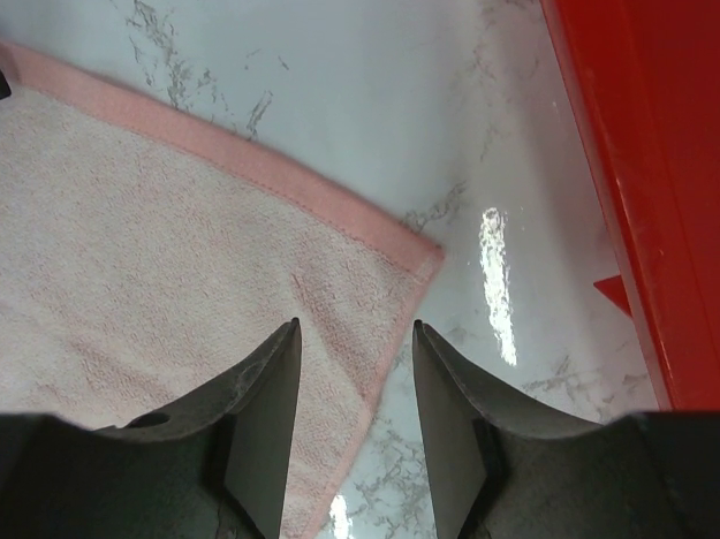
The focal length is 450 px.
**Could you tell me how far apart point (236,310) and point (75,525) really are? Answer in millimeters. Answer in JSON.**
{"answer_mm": 185}

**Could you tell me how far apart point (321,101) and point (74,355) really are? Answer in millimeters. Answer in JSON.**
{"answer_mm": 189}

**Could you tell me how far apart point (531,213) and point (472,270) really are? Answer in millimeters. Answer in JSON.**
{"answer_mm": 34}

